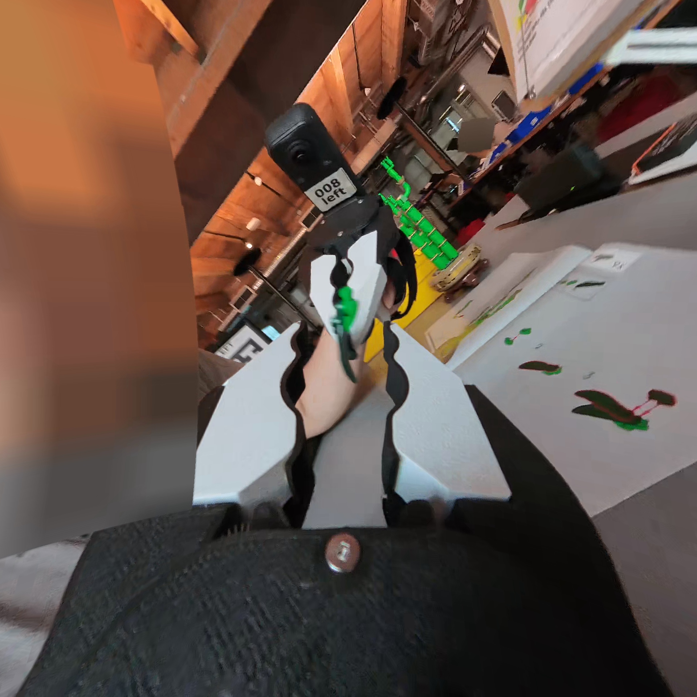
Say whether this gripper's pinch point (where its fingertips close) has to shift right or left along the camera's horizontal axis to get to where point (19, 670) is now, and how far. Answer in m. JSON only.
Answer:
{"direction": "left", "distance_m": 0.206}

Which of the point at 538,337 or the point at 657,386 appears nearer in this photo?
the point at 657,386

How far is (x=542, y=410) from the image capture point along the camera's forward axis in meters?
0.178

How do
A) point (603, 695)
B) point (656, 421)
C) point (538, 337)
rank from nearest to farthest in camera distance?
point (603, 695) < point (656, 421) < point (538, 337)

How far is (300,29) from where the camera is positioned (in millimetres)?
2443

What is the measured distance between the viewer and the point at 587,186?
1.322ft

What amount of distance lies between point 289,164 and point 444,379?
0.715 feet

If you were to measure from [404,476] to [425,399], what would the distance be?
25mm

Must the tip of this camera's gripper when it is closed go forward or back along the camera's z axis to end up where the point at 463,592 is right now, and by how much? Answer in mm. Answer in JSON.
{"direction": "back", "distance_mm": 108}

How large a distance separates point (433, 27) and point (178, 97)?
3.860 metres

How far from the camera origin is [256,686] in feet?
0.123

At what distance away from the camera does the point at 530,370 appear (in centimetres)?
21.4

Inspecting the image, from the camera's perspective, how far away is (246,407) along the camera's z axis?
0.279 ft

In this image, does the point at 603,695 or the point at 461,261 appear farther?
the point at 461,261

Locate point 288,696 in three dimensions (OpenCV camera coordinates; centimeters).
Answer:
(-0.8, 4.4, 3.7)

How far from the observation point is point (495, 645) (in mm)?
41

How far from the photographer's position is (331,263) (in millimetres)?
233

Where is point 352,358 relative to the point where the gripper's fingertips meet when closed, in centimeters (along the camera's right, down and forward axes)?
(0.4, 1.9, 3.8)

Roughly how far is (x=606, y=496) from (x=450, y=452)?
10.1 centimetres

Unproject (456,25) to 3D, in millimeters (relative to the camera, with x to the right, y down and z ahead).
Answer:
(1778, -5323, 4815)

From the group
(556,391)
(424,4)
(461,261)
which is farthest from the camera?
(424,4)

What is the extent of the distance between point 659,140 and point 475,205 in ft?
15.534

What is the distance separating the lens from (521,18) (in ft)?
0.963

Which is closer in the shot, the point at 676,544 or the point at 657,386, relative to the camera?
the point at 676,544

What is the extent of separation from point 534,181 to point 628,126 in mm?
3144

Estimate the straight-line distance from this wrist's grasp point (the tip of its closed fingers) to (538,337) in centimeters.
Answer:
17.2

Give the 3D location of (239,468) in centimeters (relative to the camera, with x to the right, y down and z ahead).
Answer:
(-2.5, 2.8, 6.8)
